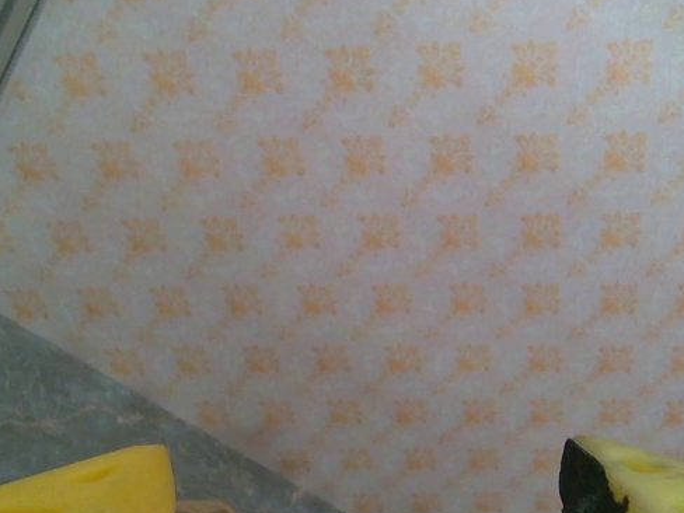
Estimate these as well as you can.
please estimate depth for the surface at (161, 110)
Answer in m. Round it.
0.60
For this image, is the surface at (118, 416) less than 0.4 meters away from the camera?
no
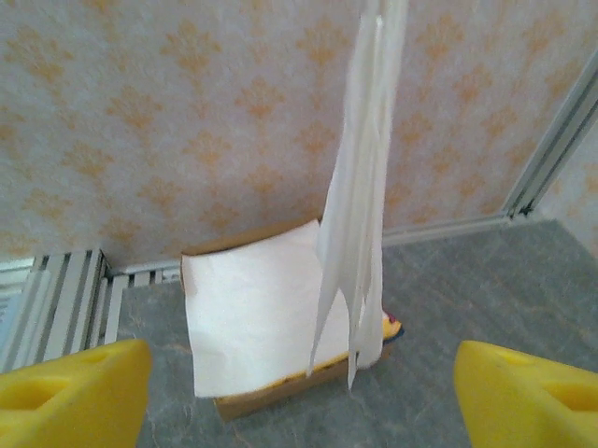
please estimate depth for the surface at (542, 374)
Answer in m. Round it.
0.07
For this image, is the surface at (450, 274) less than 0.35 meters away from the camera?
no
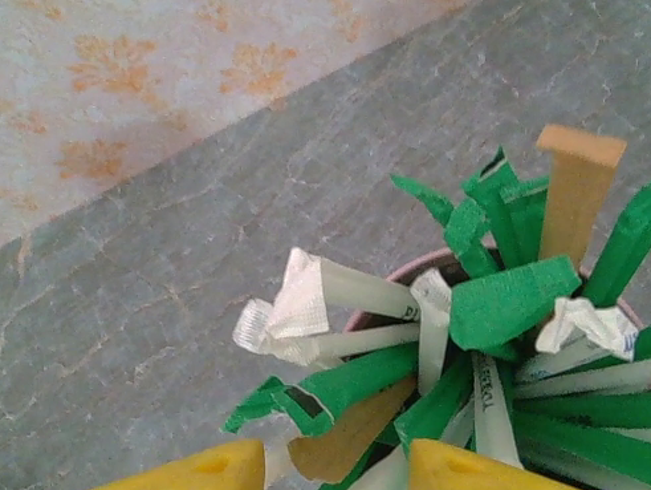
please estimate depth for the surface at (29, 77)
Answer in m. Round it.
0.32
For this image, is the surface at (81, 41) less than 0.49 meters away from the camera?
yes
